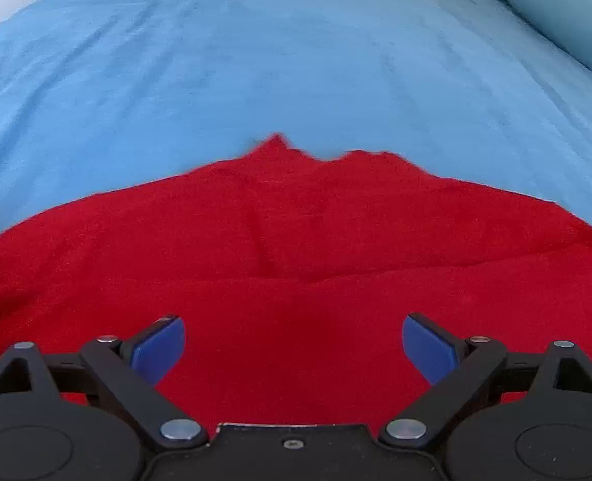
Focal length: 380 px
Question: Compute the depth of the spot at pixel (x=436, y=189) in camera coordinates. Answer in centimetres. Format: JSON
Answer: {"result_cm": 24.8}

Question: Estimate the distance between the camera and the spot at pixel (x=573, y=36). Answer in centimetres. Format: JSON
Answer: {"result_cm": 51.6}

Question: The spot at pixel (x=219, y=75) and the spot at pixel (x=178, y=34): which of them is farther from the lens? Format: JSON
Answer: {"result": "spot at pixel (x=178, y=34)"}

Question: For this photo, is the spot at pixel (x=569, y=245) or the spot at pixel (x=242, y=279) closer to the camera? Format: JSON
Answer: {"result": "spot at pixel (x=242, y=279)"}

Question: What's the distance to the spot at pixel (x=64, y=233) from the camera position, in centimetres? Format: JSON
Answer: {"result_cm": 19.7}

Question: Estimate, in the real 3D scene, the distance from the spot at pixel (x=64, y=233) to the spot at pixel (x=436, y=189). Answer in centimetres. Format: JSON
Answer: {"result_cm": 24.2}

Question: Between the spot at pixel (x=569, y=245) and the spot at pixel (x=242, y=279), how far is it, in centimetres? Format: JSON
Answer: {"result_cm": 22.6}

